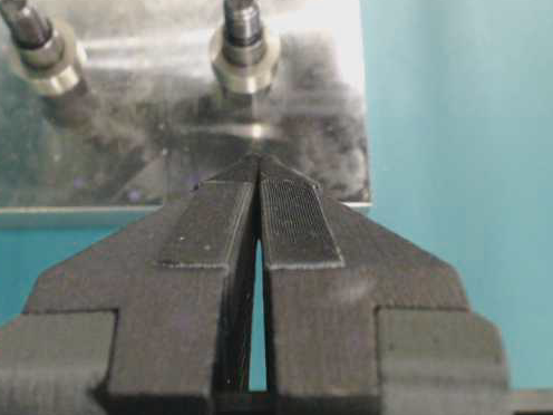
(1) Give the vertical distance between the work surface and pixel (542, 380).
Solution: 0 mm.
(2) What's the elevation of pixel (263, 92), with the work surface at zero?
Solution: 24 mm.
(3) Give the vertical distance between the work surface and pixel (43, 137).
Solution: 22 mm.
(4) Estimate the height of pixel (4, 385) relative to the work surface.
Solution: 193 mm.
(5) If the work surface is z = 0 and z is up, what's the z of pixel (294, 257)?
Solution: 182 mm.
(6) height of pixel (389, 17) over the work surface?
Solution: 0 mm.
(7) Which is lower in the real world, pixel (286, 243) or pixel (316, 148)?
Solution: Pixel (316, 148).
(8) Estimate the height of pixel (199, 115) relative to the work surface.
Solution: 22 mm.
